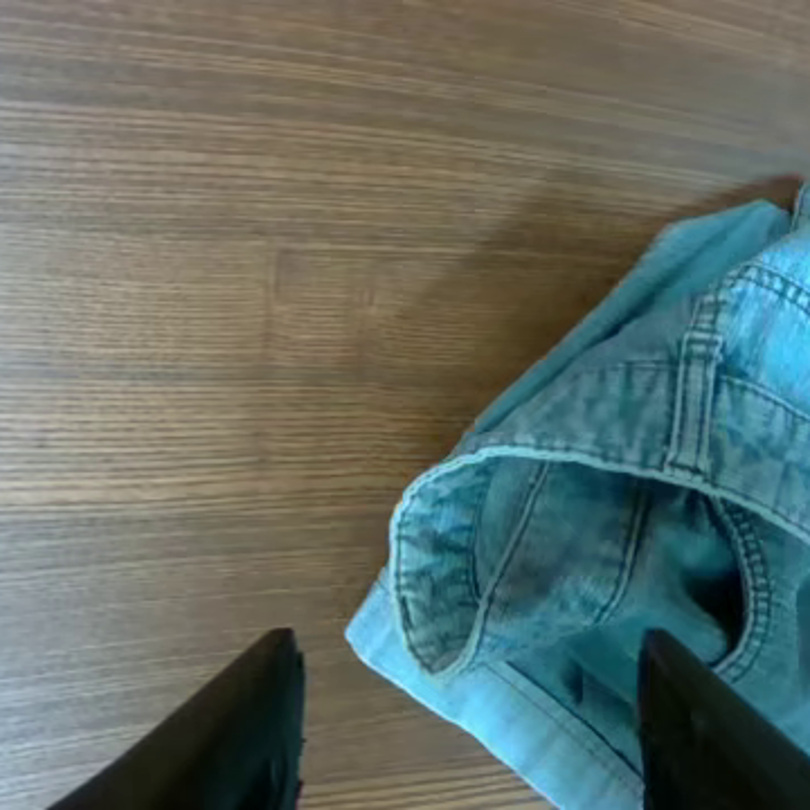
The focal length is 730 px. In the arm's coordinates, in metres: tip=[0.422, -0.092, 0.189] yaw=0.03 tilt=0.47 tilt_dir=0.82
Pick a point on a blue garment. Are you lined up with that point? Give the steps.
Blue garment: pixel (802, 412)
Going straight down, the gripper lands at: (300, 427)
Offset right in the image ≈ 0.152 m
Offset up in the image ≈ 0.013 m
Image right, in the arm's axes = (cos(yaw), sin(yaw)) = (cos(0.03), sin(0.03)) = (1.000, 0.030)
Image up, in the arm's axes = (-sin(yaw), cos(yaw)) = (-0.030, 1.000)
Move = offset right * image right + offset up * image up = 0.152 * (1.000, 0.030) + 0.013 * (-0.030, 1.000) = (0.152, 0.018) m
New position = tip + move = (0.422, -0.092) + (0.152, 0.018) = (0.574, -0.074) m
Length of the move = sqrt(0.152^2 + 0.018^2) = 0.153 m
Lined up (within 0.02 m)? 0.153 >= 0.02, so no
